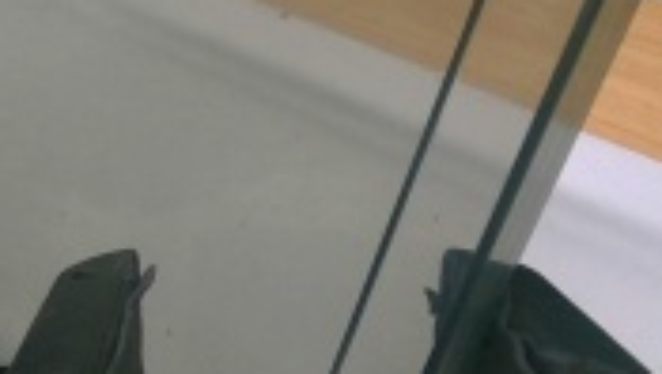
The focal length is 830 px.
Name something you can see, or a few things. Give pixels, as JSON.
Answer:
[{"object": "lid", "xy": [43, 171]}]

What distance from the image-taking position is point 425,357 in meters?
0.09

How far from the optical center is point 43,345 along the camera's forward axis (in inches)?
2.94

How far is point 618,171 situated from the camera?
0.732 feet

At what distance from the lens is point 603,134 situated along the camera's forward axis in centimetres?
26.4

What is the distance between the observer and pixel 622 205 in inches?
8.47

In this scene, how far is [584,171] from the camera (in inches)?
8.80

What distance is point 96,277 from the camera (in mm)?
89
